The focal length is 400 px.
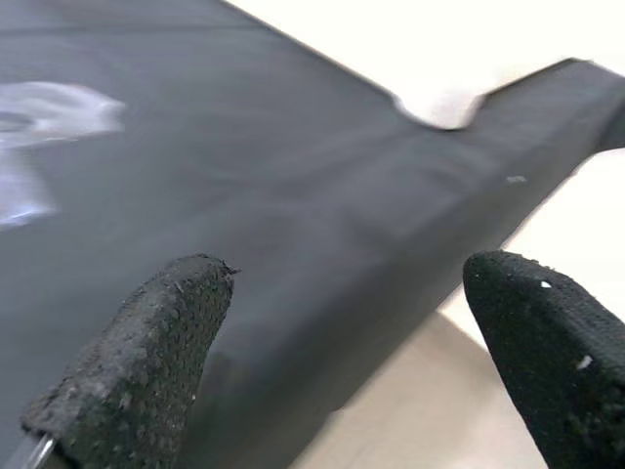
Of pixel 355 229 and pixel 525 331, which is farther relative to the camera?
pixel 355 229

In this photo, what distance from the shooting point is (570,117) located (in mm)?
359

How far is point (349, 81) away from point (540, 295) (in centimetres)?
28.1

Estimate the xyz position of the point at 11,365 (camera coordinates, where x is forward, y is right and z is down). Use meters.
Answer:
(0.100, -0.078, 0.033)

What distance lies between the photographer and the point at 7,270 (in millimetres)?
126

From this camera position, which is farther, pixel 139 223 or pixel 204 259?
pixel 139 223

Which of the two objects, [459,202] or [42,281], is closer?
[42,281]

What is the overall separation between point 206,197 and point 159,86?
0.110 m

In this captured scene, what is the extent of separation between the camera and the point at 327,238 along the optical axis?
0.588ft

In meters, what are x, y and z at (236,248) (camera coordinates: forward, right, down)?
(0.159, -0.032, 0.006)

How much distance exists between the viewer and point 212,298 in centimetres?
8.7

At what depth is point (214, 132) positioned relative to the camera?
221 millimetres

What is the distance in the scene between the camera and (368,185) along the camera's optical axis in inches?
8.61

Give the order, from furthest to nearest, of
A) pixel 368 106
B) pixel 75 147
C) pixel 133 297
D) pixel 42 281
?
pixel 368 106, pixel 75 147, pixel 42 281, pixel 133 297

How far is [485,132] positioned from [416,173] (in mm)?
99

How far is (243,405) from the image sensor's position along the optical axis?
111mm

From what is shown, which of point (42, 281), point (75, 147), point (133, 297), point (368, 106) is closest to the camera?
point (133, 297)

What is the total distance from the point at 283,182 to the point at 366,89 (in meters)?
0.155

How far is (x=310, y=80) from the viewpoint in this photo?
1.001ft

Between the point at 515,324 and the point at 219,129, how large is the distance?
0.191 m

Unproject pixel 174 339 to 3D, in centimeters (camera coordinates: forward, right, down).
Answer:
(6.9, -2.5, 1.8)

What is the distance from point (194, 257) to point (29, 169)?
12.1cm

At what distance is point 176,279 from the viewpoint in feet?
0.258
